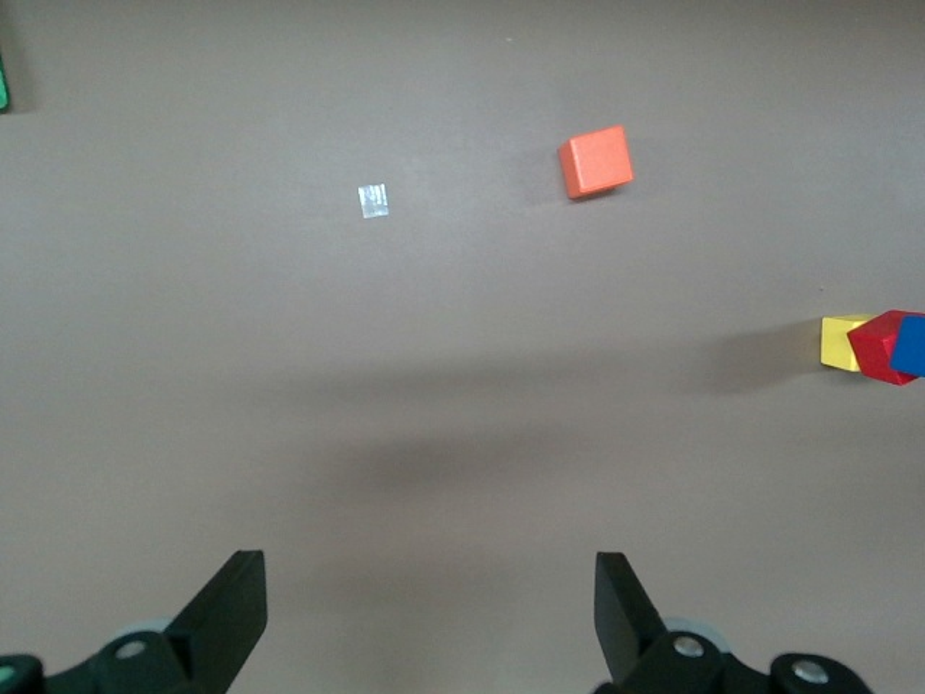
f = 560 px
Operator: Is the orange cube found on the right side of the jaws from the camera's view?
Robot: Yes.
Operator: How much should the hand move up or down, in its own frame, to line up with the orange cube? Answer in a sentence.
Robot: Go 20.5 centimetres up.
Operator: find the forward offset of the orange cube from the fingertips along the approach axis
Tell me briefly.
Robot: Around 35.1 centimetres to go.
